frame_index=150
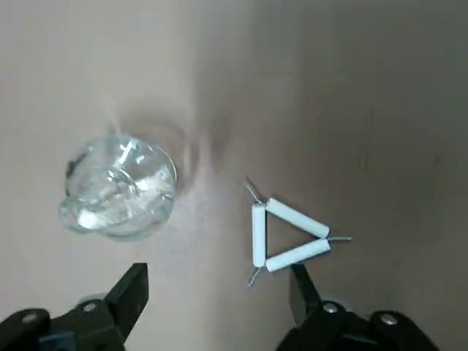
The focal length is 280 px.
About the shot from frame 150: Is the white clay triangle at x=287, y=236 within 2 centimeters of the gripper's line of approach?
No
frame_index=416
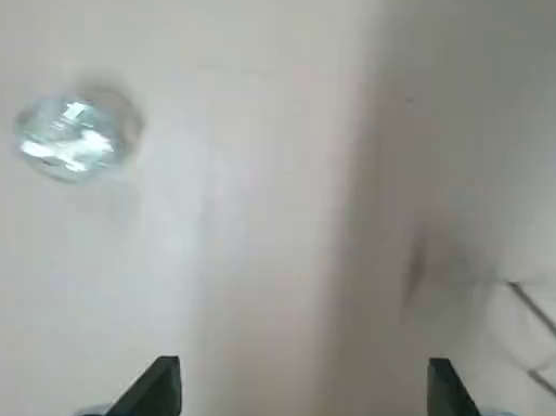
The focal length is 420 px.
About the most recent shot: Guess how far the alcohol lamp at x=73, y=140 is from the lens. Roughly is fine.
Looks like 40 centimeters.
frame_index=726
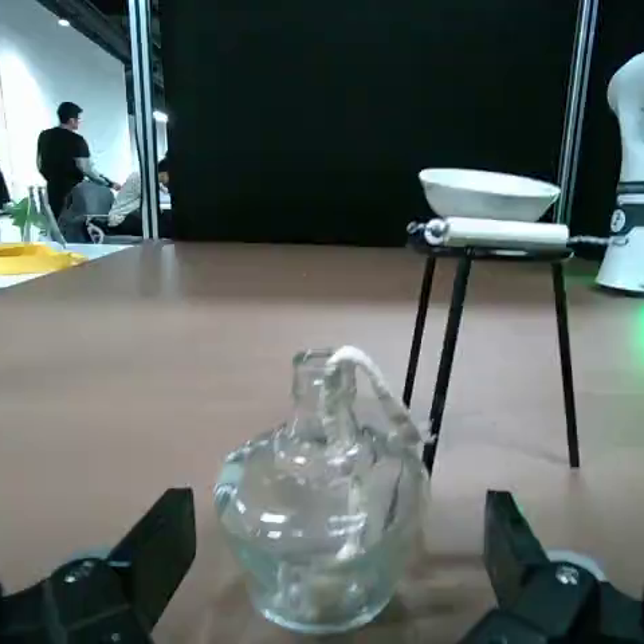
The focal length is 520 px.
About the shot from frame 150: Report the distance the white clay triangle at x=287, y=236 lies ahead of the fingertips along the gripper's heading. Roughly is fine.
Around 9 centimeters to go.
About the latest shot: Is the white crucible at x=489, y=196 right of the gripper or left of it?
For the white crucible at x=489, y=196, it's right.
